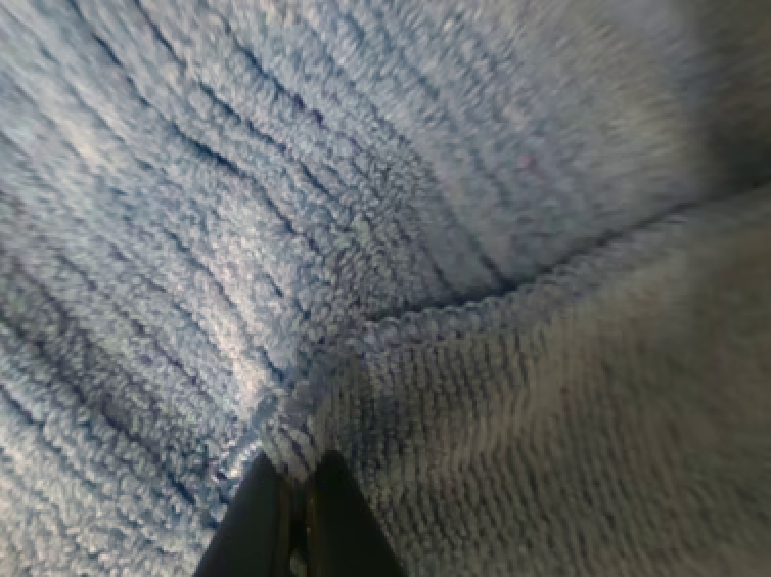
### Can you tell me how I should move the hand, sideways, vertically and forward or back, to get to the cloth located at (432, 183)? I need it in mm. A rough figure will do. Leave out the unit. Count right and up and forward as positive.
+22, +39, +28

